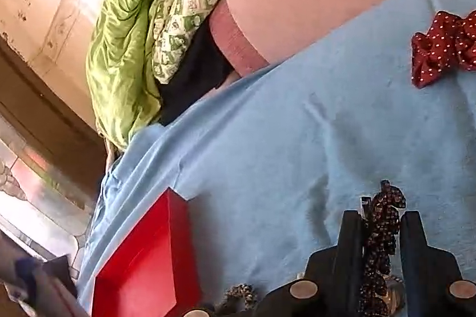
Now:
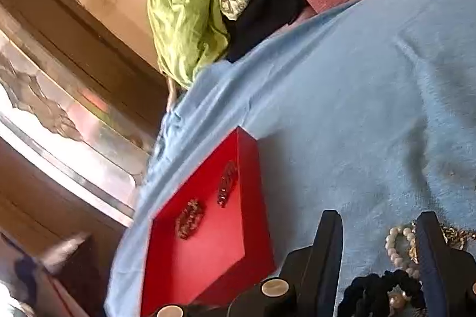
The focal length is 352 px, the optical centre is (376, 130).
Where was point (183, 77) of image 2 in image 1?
[119, 140]
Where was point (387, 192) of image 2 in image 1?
[295, 243]
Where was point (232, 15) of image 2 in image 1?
[164, 79]
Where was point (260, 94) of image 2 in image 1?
[189, 157]
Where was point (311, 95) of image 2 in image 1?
[233, 157]
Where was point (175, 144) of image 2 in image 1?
[113, 205]
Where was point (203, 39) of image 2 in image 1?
[137, 102]
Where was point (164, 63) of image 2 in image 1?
[102, 125]
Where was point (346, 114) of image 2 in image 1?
[262, 174]
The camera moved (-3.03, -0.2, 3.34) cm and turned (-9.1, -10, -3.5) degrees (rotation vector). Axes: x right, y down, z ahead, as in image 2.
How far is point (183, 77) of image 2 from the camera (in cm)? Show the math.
Same point in image 1: (119, 140)
Lens distortion: too large to triangulate
Estimated depth ~ 79.5 cm
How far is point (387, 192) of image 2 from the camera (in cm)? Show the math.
Same point in image 1: (295, 243)
Lens distortion: too large to triangulate
Estimated depth ~ 26.5 cm
